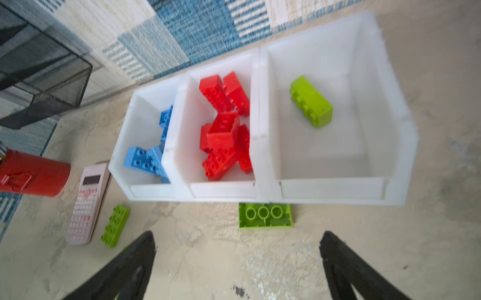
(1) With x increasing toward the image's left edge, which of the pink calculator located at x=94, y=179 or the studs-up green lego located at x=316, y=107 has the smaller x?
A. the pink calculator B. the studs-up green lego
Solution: B.
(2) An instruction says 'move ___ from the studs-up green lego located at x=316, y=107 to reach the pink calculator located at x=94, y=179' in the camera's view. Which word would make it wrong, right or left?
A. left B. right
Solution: B.
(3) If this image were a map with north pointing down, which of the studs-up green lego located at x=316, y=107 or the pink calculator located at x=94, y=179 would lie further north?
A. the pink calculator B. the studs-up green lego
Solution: A.
